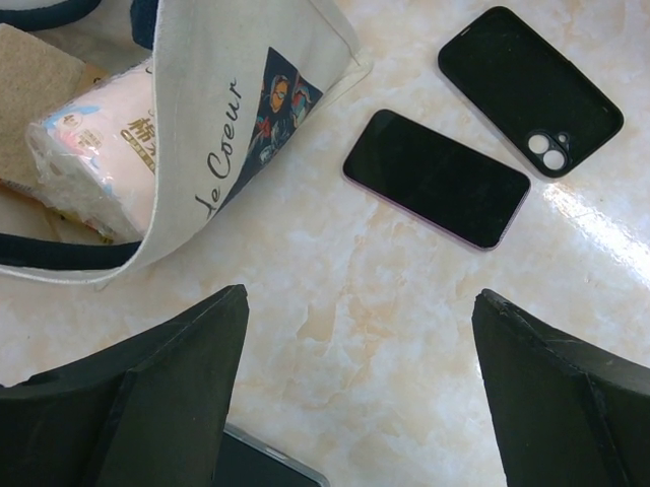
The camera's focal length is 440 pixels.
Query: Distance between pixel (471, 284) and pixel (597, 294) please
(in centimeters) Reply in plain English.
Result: Around 9.4 centimetres, point to point.
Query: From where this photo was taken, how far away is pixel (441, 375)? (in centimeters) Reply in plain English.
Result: Estimated at 34.1 centimetres.
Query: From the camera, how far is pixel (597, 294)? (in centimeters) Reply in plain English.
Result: It's about 32.0 centimetres away.
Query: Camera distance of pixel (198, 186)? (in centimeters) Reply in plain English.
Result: Its depth is about 23.5 centimetres.
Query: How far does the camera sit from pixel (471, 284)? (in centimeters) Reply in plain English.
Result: About 34.5 centimetres.
